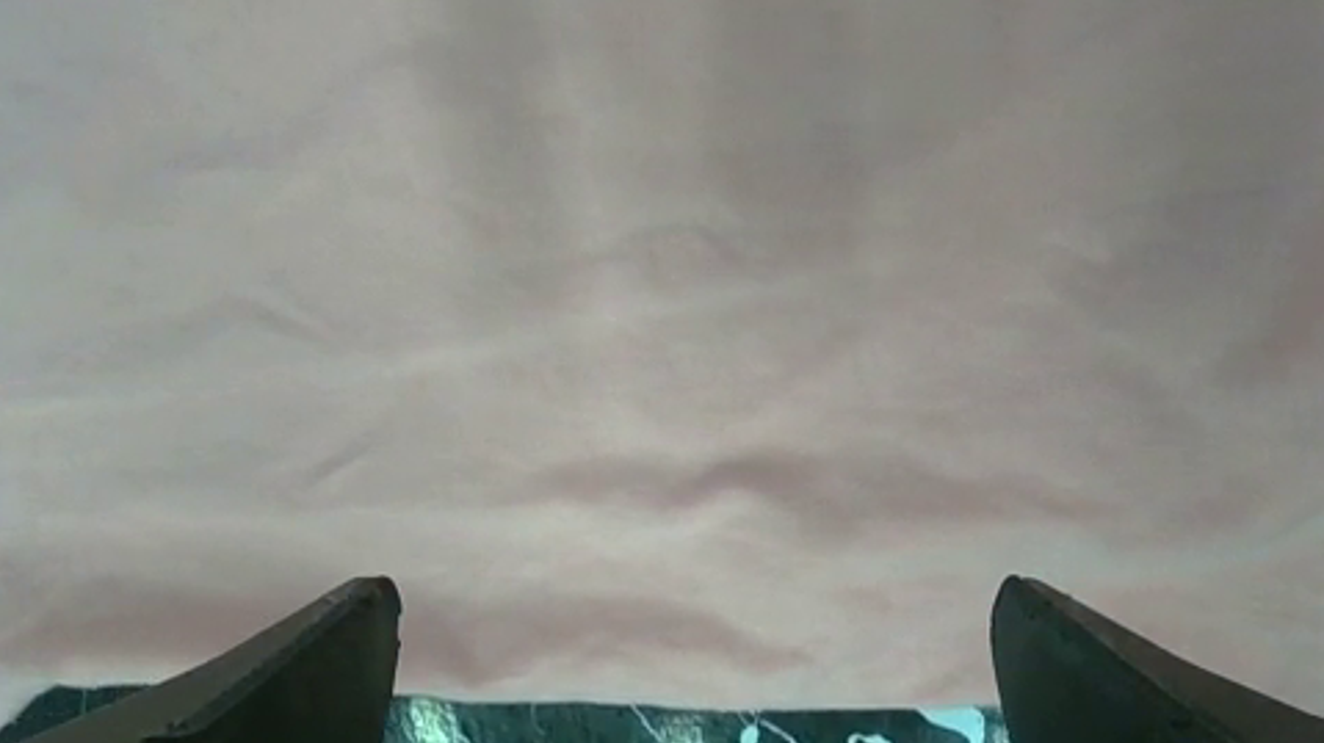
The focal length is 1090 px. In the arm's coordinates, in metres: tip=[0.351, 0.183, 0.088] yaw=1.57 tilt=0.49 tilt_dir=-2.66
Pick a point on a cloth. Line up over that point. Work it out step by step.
Cloth: pixel (689, 230)
Going straight down, the gripper lands at: (788, 399)
Offset right in the picture ≈ -0.020 m
Offset up in the picture ≈ 0.033 m
Picture right, in the arm's axes = (cos(yaw), sin(yaw)) = (cos(1.57), sin(1.57)) = (0.001, 1.000)
Picture up, in the arm's axes = (-sin(yaw), cos(yaw)) = (-1.000, 0.001)
Move = offset right × picture right + offset up × picture up = -0.020 × (0.001, 1.000) + 0.033 × (-1.000, 0.001) = (-0.033, -0.020) m
New position = tip + move = (0.351, 0.183) + (-0.033, -0.020) = (0.318, 0.163) m
Distance to move = √((-0.033)² + (-0.020)²) = 0.039 m
Lined up before moving (within 0.02 m)? 0.039 ≥ 0.02, so no
